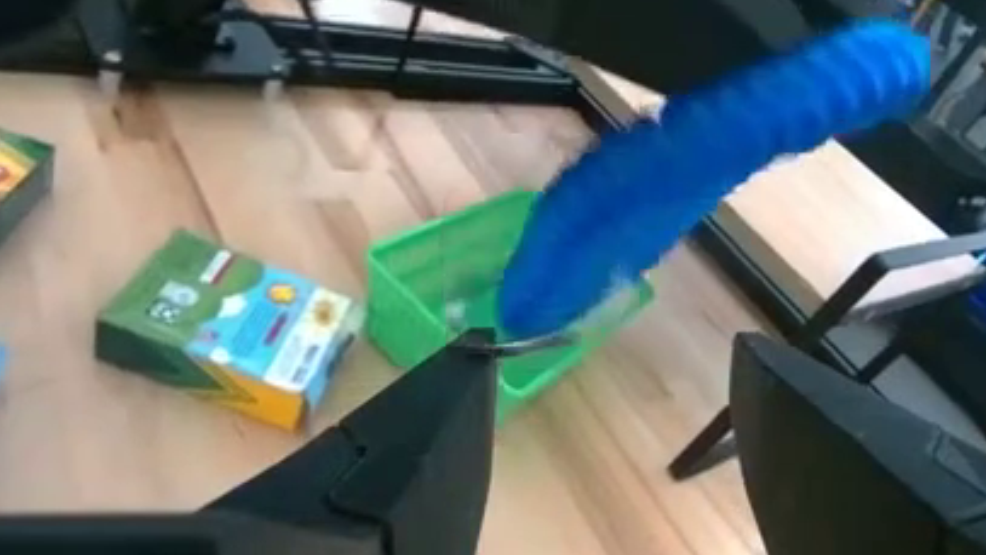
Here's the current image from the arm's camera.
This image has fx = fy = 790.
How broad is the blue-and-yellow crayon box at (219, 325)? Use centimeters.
10.0 cm, roughly.

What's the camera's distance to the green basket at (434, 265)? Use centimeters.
Roughly 45.9 cm from the viewpoint.

